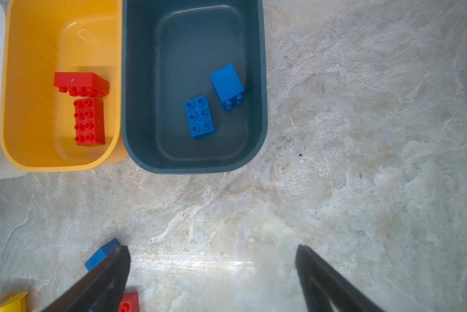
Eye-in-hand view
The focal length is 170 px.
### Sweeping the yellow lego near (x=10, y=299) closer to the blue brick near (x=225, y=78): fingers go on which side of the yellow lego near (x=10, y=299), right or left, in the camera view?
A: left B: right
A

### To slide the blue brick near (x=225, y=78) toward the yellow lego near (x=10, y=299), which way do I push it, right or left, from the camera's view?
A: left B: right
A

